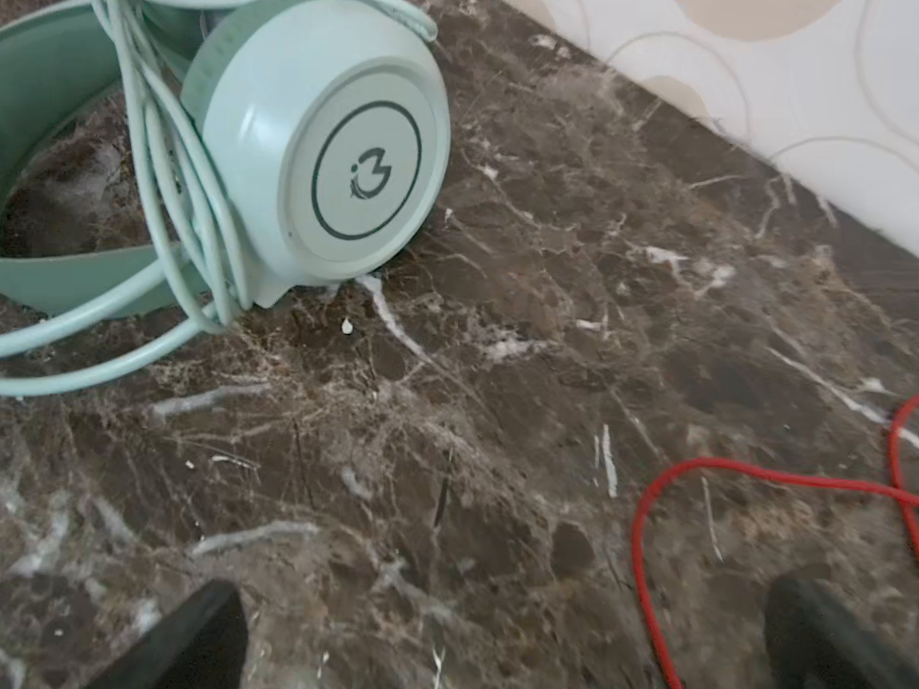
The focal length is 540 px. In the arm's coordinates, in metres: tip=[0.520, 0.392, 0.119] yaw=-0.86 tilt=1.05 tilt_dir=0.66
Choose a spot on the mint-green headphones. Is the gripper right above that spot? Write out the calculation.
Mint-green headphones: pixel (292, 155)
Spot straight below the gripper: (477, 636)
Offset right in the image ≈ -0.064 m
Offset up in the image ≈ 0.117 m
Image right, in the arm's axes = (cos(yaw), sin(yaw)) = (cos(-0.86), sin(-0.86)) = (0.652, -0.758)
Image up, in the arm's axes = (-sin(yaw), cos(yaw)) = (0.758, 0.652)
Move = offset right · image right + offset up · image up = -0.064 · (0.652, -0.758) + 0.117 · (0.758, 0.652) = (0.047, 0.125) m
Goal = tip + move = (0.520, 0.392) + (0.047, 0.125) = (0.567, 0.517) m
Distance to move = √(0.047² + 0.125²) = 0.134 m
Lined up (within 0.02 m)? 0.134 ≥ 0.02, so no
